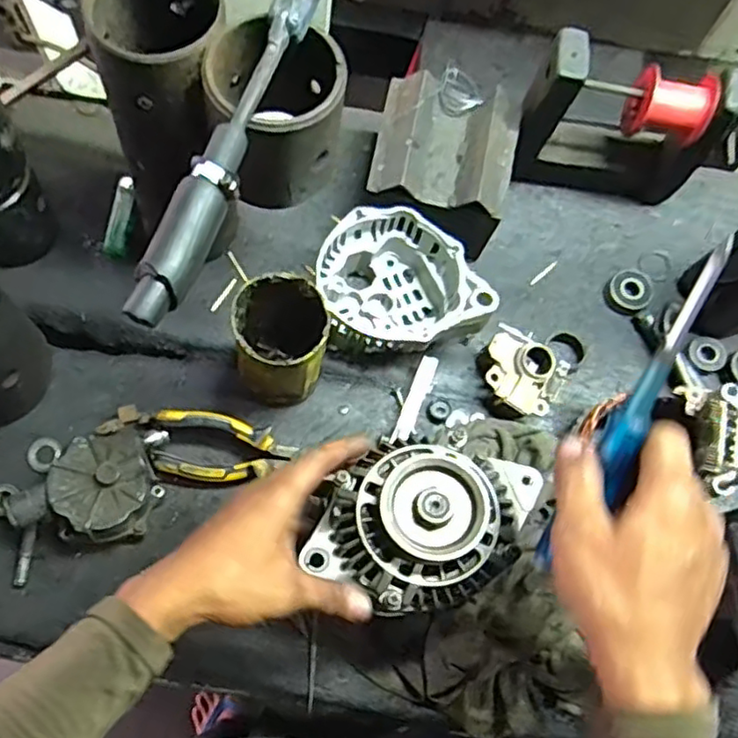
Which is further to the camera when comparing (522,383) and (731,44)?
(731,44)

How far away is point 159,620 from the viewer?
1.132 ft

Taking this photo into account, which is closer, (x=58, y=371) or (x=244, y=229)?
(x=58, y=371)

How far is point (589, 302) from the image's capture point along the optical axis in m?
0.67

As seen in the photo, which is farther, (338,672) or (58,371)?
(58,371)

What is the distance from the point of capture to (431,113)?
0.62 metres

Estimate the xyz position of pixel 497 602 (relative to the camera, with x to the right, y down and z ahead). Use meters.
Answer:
(0.100, 0.187, 0.504)

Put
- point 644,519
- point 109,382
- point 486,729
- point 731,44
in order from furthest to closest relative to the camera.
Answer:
point 731,44, point 109,382, point 486,729, point 644,519

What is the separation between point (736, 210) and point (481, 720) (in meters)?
0.56

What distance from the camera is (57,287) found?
23.61 inches

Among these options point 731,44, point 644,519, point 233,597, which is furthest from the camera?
point 731,44

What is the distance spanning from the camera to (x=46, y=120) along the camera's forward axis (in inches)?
25.93

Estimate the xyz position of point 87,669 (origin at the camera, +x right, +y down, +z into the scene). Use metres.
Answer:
(-0.157, 0.168, 0.325)

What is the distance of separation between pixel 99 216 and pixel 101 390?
0.597ft

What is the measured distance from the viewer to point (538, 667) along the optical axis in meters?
0.52

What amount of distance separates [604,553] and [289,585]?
0.18 m

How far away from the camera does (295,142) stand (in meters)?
0.43

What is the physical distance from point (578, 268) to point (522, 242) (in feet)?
0.20

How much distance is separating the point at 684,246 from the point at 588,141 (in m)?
0.14

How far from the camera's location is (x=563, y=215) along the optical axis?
0.70 metres

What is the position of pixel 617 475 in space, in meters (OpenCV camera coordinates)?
(0.136, 0.062, 0.372)

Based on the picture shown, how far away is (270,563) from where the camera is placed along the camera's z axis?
38.5cm

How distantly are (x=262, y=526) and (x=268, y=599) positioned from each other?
0.151ft
